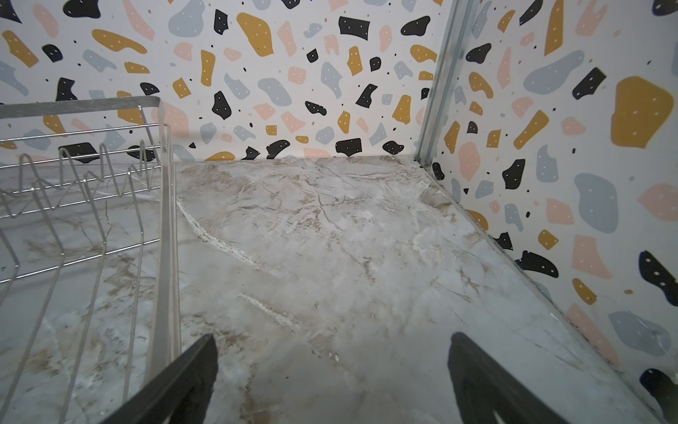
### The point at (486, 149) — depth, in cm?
~38.7cm

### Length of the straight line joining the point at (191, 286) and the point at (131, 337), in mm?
~54mm

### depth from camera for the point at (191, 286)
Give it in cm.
~23.1cm

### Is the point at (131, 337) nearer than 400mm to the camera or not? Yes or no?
yes

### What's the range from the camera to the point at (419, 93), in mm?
~474mm

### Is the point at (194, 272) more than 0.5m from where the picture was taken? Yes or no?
no

